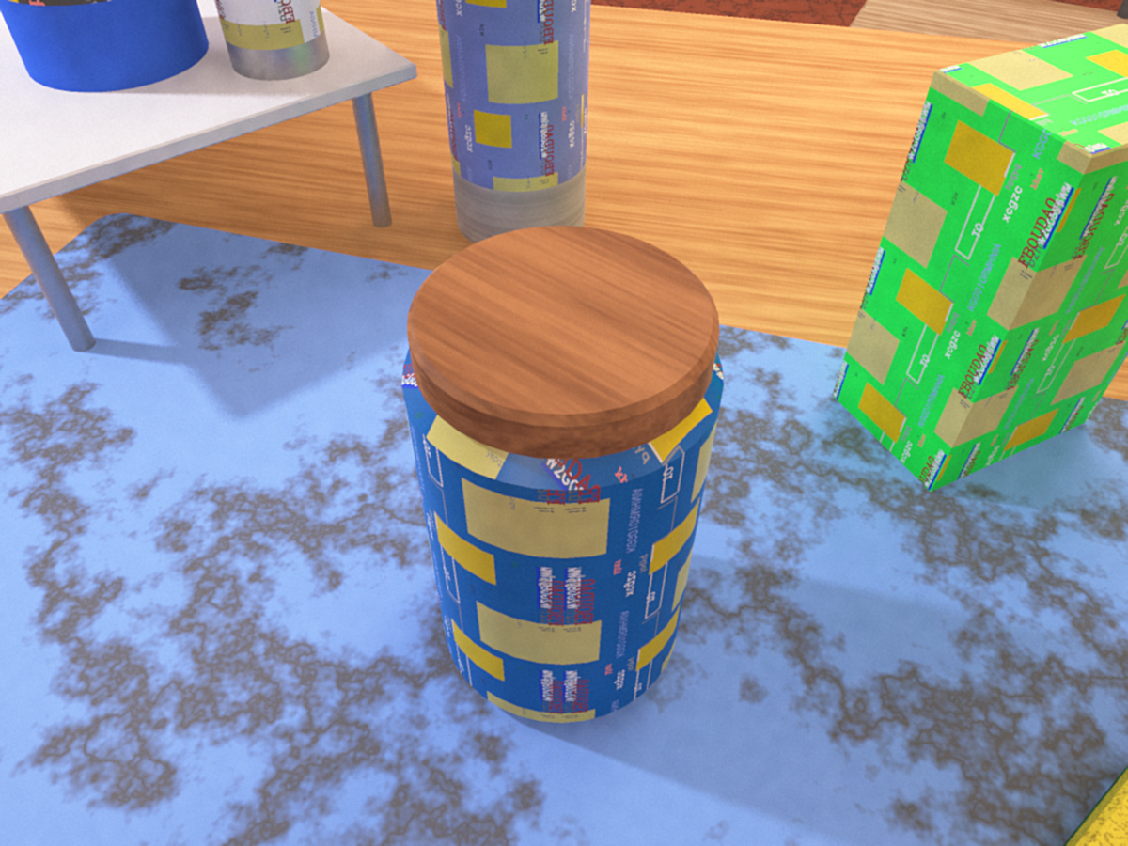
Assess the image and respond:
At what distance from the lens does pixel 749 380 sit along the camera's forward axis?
422 mm

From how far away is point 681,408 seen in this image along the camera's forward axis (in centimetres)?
20.9

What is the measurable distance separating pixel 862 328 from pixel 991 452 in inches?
3.00

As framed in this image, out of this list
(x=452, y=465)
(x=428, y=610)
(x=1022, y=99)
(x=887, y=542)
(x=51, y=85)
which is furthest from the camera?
(x=51, y=85)

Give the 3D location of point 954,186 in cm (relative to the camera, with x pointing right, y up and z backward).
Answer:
(13.9, 8.4, -31.0)

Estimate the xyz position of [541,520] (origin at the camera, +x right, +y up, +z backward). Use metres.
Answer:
(-0.005, -0.024, -0.216)

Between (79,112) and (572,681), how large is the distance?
345mm

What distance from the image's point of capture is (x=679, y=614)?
29.5 centimetres

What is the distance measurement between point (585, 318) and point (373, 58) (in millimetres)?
295

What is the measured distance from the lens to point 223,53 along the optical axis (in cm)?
45.0

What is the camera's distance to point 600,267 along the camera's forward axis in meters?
0.235

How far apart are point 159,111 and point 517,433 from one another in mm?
308

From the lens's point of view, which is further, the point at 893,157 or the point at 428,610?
the point at 893,157

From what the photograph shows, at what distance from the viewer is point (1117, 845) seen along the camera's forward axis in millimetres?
246

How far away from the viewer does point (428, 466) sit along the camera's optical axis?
22.8cm

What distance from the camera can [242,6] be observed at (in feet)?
1.321

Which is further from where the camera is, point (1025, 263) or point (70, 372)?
point (70, 372)
